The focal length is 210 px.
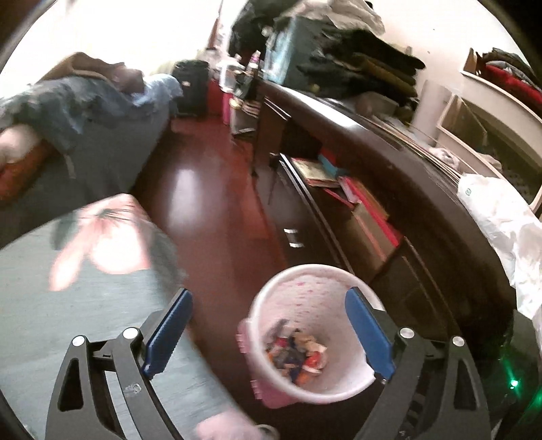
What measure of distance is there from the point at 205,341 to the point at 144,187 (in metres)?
1.000

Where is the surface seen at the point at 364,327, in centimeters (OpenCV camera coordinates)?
(4.6, 4.5, 8.4)

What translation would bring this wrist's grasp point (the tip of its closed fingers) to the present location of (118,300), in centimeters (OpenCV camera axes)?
(-14.5, 3.1, 2.6)

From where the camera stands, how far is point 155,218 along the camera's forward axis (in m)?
0.974

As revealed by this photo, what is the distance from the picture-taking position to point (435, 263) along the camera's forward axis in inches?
8.58

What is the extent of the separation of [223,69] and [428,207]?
228.8cm

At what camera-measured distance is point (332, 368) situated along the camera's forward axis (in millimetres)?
363

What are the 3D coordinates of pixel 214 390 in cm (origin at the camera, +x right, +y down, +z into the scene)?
(-4.4, 12.9, 13.0)

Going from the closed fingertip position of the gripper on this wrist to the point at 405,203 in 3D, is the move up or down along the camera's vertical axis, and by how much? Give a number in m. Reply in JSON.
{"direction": "up", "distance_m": 0.079}

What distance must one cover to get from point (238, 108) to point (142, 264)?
5.927ft

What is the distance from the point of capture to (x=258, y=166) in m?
1.154

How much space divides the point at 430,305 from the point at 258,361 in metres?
0.253

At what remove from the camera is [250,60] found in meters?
1.116

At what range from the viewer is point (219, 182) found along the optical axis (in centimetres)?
127.2

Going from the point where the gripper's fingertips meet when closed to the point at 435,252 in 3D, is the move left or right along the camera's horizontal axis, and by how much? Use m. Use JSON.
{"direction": "right", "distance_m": 0.233}

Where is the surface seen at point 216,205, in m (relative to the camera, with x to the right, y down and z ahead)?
(-0.280, -0.148, 1.119)

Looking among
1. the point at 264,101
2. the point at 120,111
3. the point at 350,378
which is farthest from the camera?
the point at 264,101

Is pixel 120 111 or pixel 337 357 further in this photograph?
pixel 120 111

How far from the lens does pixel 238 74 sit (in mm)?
1257

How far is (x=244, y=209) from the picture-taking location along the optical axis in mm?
1137

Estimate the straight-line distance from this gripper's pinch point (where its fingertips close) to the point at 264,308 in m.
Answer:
0.178

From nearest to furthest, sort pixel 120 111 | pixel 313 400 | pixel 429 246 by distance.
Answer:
pixel 313 400 < pixel 429 246 < pixel 120 111

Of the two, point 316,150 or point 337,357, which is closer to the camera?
point 337,357

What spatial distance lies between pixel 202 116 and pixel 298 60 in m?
2.019

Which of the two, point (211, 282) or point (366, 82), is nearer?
point (366, 82)

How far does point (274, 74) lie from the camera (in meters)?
0.731

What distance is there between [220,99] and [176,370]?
8.727 ft
